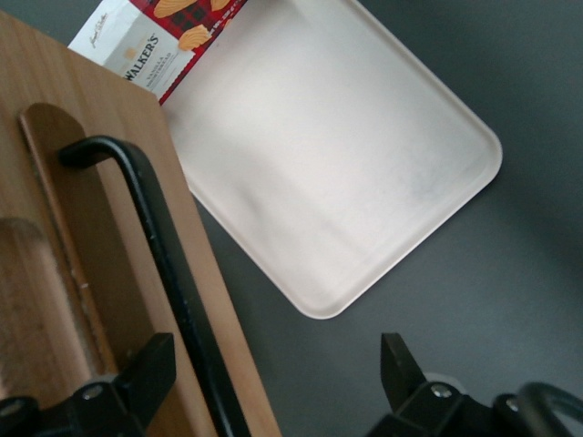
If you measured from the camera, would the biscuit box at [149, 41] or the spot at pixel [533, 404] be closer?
spot at pixel [533, 404]
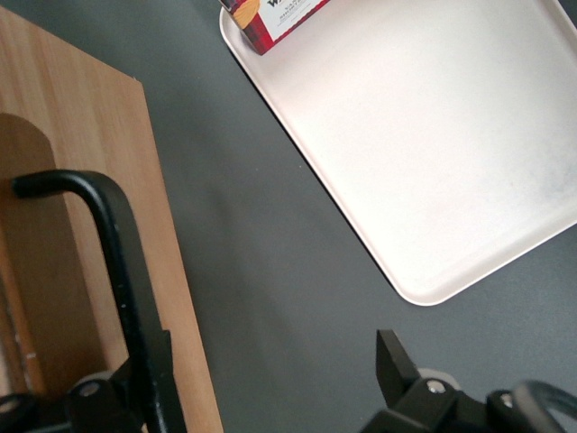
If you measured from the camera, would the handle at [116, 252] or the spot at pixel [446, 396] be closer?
spot at pixel [446, 396]
